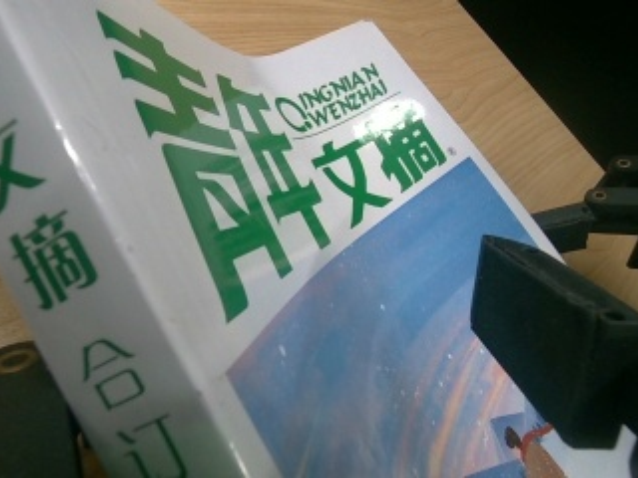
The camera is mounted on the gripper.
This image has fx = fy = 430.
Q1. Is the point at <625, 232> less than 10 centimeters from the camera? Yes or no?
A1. No

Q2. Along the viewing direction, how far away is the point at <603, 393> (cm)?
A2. Around 6.9 centimeters

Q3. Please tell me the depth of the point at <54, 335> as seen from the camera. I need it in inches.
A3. Around 2.2 inches

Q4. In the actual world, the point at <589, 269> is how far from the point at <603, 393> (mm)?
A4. Around 242 millimeters

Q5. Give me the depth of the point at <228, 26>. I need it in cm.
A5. Around 19.7 centimeters

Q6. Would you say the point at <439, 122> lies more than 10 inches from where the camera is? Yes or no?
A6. No

